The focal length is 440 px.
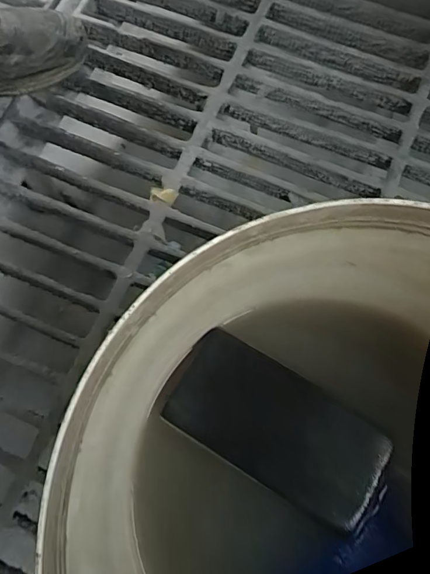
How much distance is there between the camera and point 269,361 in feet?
0.925

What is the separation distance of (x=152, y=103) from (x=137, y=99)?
0.021 meters

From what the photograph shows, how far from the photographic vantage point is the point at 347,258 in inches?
9.56

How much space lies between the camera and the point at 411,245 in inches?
8.65

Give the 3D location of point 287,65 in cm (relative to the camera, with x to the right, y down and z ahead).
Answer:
(9.3, -28.4, 56.5)

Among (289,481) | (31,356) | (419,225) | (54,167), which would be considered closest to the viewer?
(419,225)

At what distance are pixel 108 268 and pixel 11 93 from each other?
261mm

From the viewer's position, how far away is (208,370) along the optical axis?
0.913 ft

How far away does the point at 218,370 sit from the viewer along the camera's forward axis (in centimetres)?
27.8

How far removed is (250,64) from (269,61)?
0.024m

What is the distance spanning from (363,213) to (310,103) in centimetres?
40.4

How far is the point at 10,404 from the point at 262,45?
0.514 meters

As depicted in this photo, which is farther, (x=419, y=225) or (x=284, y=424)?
(x=284, y=424)

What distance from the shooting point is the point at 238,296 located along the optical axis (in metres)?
0.265

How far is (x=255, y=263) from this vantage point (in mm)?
227

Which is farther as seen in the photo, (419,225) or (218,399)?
(218,399)

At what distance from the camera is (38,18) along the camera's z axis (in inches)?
20.19

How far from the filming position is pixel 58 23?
51.3 centimetres

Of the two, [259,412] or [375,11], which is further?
[375,11]

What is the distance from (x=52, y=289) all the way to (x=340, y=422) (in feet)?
1.063

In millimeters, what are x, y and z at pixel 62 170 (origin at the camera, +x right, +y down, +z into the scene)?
(-173, -131, 499)

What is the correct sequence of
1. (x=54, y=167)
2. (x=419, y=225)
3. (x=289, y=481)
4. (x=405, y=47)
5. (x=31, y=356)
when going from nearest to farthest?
1. (x=419, y=225)
2. (x=289, y=481)
3. (x=31, y=356)
4. (x=54, y=167)
5. (x=405, y=47)

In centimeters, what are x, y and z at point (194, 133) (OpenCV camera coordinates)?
(-2.4, -18.2, 52.2)
